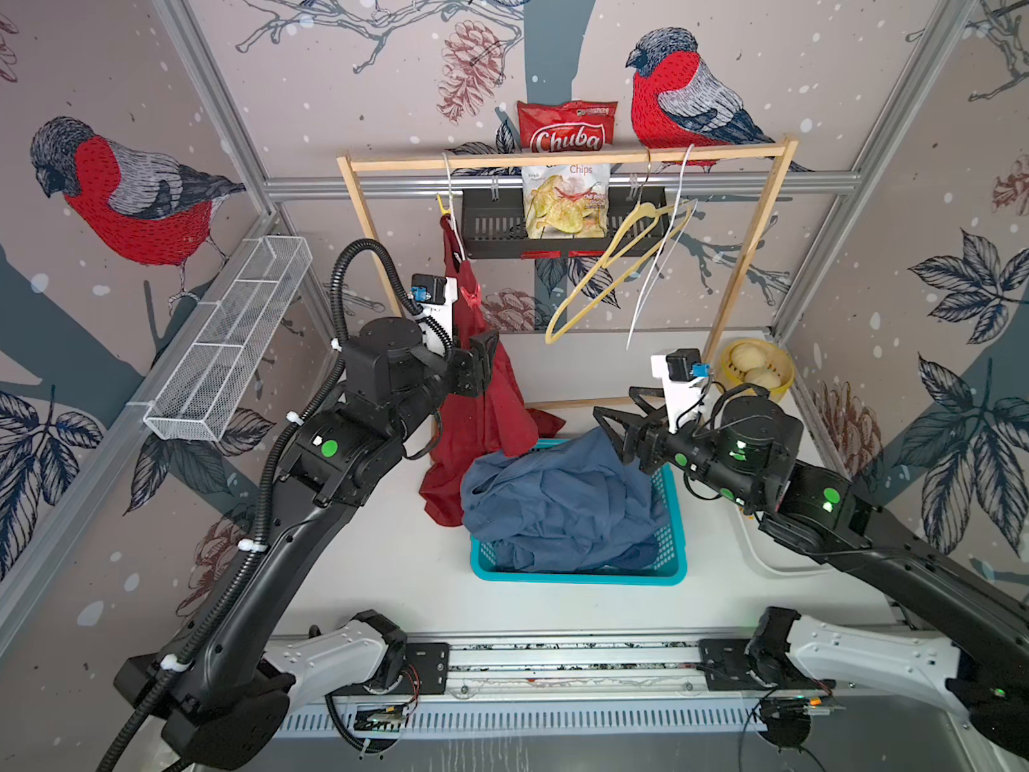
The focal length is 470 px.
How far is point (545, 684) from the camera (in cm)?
73.8
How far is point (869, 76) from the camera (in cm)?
82.8
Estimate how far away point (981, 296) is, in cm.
71.5
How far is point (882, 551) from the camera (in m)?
0.430
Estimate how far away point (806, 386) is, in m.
1.173
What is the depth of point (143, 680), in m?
0.368
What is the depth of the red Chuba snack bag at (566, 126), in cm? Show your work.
Physical size ≈ 17.4 cm
Opposite edges: (519, 126), (613, 126)
Size in the image = 613 − 519 = 94 px
Distance = focal length × physical size / size in the image = 470 × 17.4 / 94 = 87.0 cm
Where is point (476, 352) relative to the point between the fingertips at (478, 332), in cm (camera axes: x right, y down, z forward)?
0.9, 3.1, -9.8
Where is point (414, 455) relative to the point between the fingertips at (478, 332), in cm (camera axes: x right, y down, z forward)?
-6.1, 14.8, -9.9
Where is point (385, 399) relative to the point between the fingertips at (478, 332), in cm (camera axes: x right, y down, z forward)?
-6.5, 7.8, -19.1
